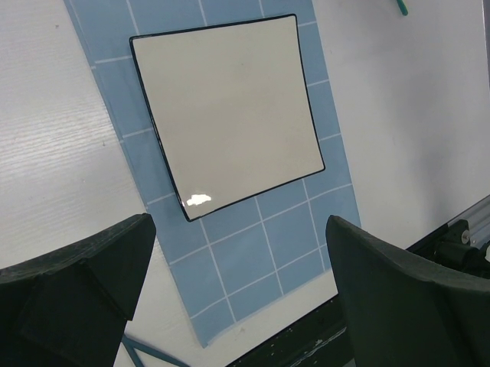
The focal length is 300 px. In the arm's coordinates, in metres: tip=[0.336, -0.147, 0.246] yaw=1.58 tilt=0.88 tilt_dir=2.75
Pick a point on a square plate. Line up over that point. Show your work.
Square plate: pixel (223, 86)
Spot straight below the gripper: (163, 181)
Offset right in the picture ≈ 0.074 m
Offset up in the picture ≈ 0.116 m
Picture right, in the arm's axes = (cos(yaw), sin(yaw)) = (cos(1.58), sin(1.58)) = (-0.009, 1.000)
Picture up, in the arm's axes = (-sin(yaw), cos(yaw)) = (-1.000, -0.009)
Move = offset right × picture right + offset up × picture up = 0.074 × (-0.009, 1.000) + 0.116 × (-1.000, -0.009) = (-0.117, 0.073) m
Goal = tip + move = (0.336, -0.147) + (-0.117, 0.073) = (0.219, -0.074) m
Length of the move = √((-0.117)² + 0.073²) = 0.138 m
Lined up already (within 0.02 m)? 0.138 ≥ 0.02, so no
